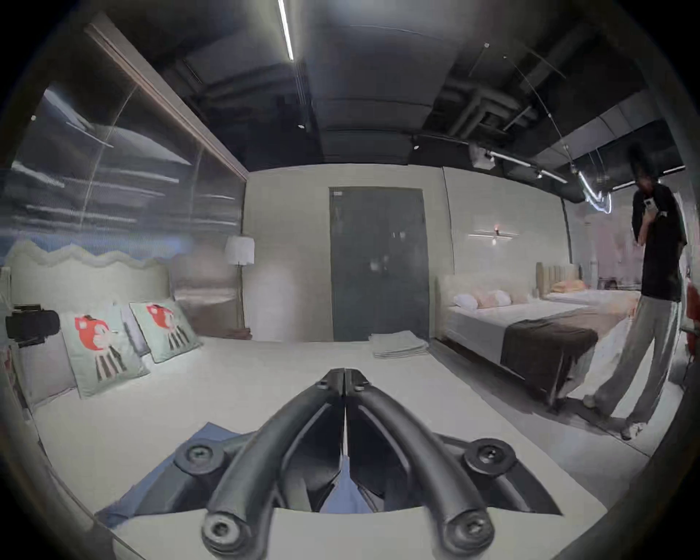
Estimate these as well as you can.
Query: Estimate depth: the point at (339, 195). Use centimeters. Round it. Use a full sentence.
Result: The distance between the lens and the point at (339, 195) is 294 cm.
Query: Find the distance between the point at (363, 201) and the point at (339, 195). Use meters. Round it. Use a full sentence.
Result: Measured point to point, the point at (363, 201) and the point at (339, 195) are 0.37 m apart.
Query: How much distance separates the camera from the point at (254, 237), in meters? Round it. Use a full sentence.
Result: The camera sees the point at (254, 237) at a depth of 2.90 m.
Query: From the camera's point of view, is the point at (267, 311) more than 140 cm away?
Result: Yep
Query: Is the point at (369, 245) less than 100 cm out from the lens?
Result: Nope
